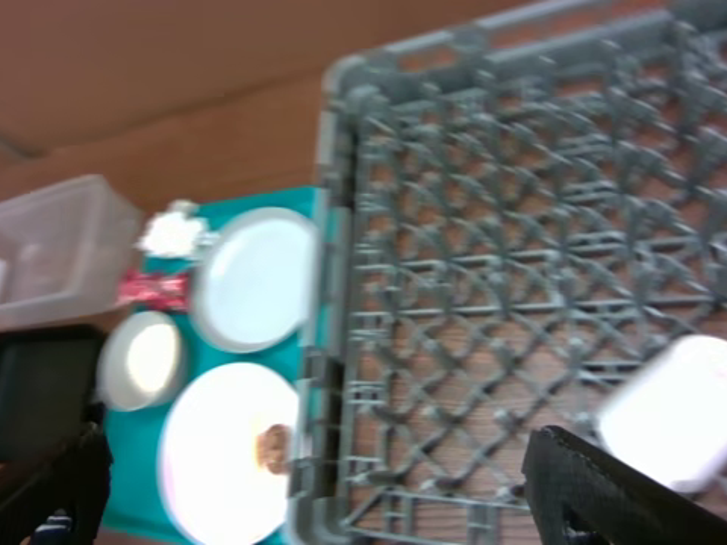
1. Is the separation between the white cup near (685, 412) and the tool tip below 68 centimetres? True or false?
True.
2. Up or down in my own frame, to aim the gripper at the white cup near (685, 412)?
Down.
